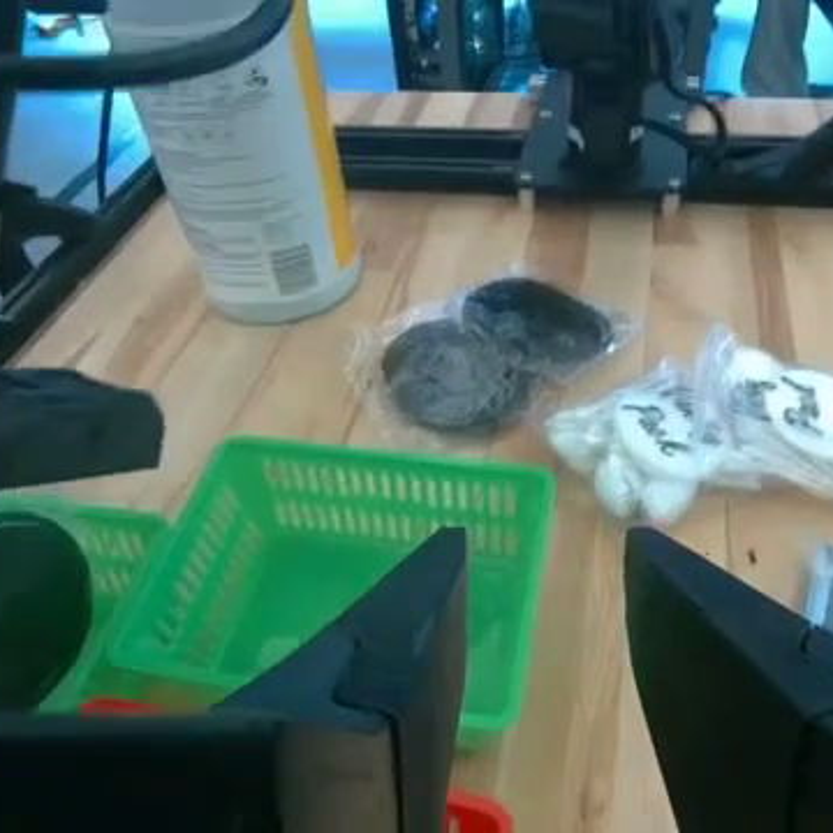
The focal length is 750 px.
Question: Is the fingertip distance to the green basket located at 306,517 shorter than 10 centimeters? Write 1 for yes and 0 for no.
Answer: 0

